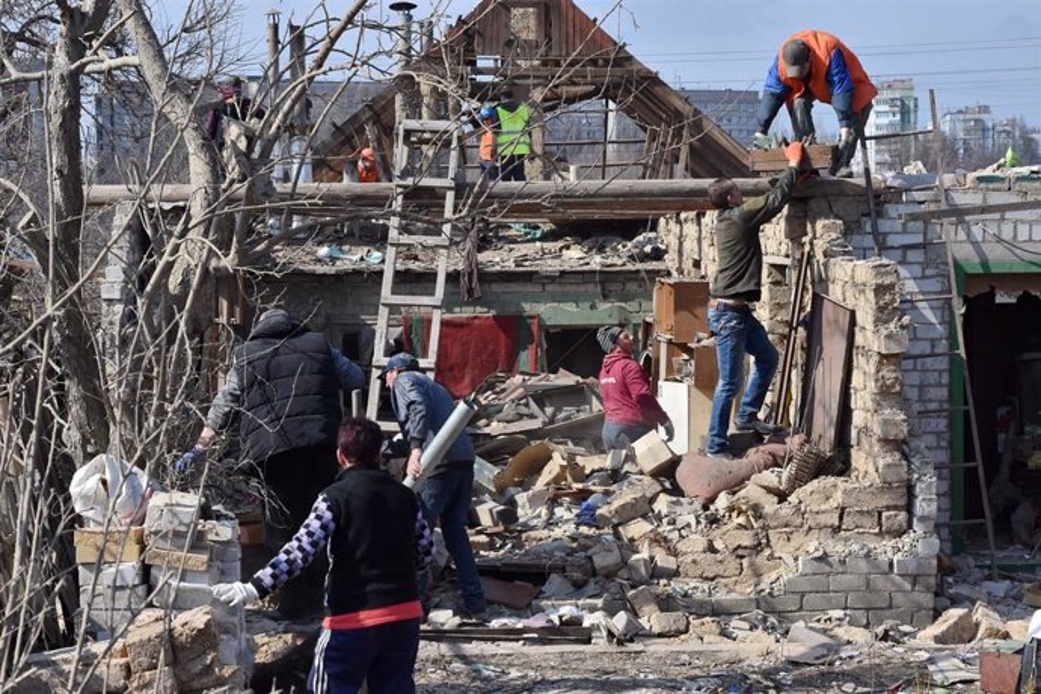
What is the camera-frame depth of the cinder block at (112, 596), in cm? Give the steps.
Opposite edges: (80, 598), (145, 598)
Physical size across the view: about 30.1 cm
Apparent size = 145 - 80 = 65 px
Focal length: about 1440 px
Distance from the camera = focal length * physical size / apparent size = 1440 * 30.1 / 65 = 666.8 cm
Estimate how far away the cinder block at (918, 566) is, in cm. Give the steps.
Opposite edges: (893, 565), (937, 565)
Physical size across the view: about 29.8 cm
Apparent size = 937 - 893 = 44 px
Distance from the camera = focal length * physical size / apparent size = 1440 * 29.8 / 44 = 975.3 cm
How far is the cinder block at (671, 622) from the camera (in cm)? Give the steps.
Opposite edges: (648, 624), (689, 623)
Physical size across the view: about 26.0 cm
Apparent size = sqrt((689 - 648)^2 + (624 - 623)^2) = 41 px
Distance from the camera = focal length * physical size / apparent size = 1440 * 26.0 / 41 = 913.2 cm
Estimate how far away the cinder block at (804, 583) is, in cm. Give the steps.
Opposite edges: (784, 584), (829, 583)
Physical size across the view: about 30.0 cm
Apparent size = sqrt((829 - 784)^2 + (584 - 583)^2) = 45 px
Distance from the camera = focal length * physical size / apparent size = 1440 * 30.0 / 45 = 960.0 cm
